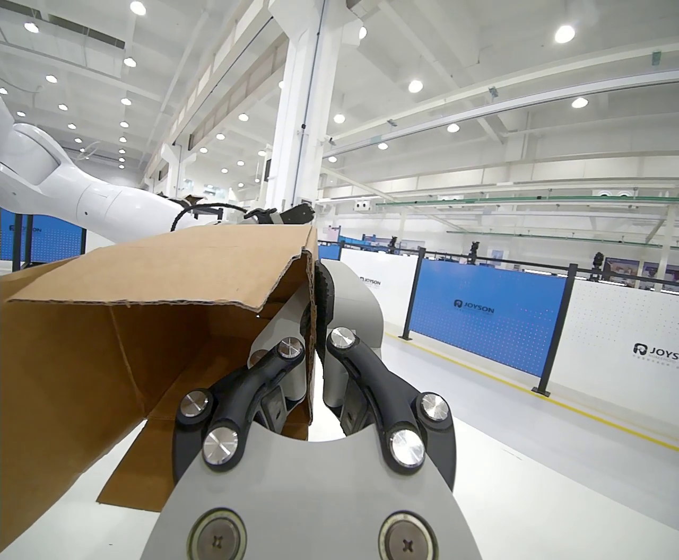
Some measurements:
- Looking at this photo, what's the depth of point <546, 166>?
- 151.9 in
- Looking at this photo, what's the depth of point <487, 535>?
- 9.6 in
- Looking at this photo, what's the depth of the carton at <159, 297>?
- 2.9 in
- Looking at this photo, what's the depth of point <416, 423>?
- 2.6 in
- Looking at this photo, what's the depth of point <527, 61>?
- 110.3 in
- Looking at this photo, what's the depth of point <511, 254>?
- 169.5 in
